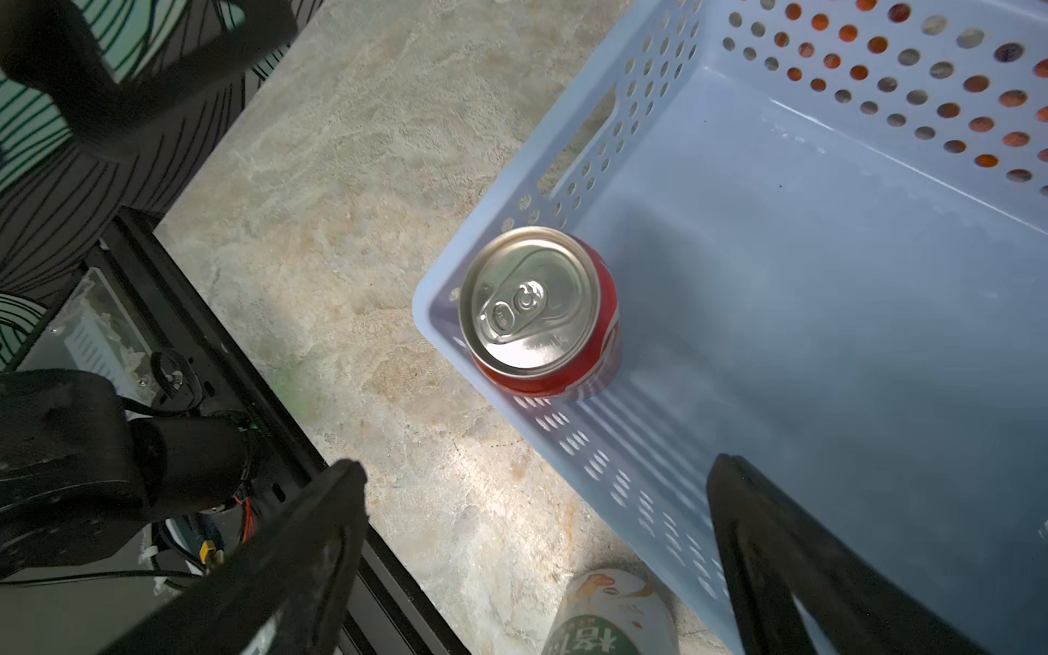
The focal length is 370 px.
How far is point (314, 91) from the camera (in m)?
0.39
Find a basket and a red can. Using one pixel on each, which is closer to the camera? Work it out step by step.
Basket: pixel (802, 192), depth: about 22.8 cm
Red can: pixel (540, 298), depth: about 14.1 cm
Compare the depths: 14.1 < 22.8
Closer: red can
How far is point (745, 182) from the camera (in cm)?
24.1
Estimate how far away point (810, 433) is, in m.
0.20
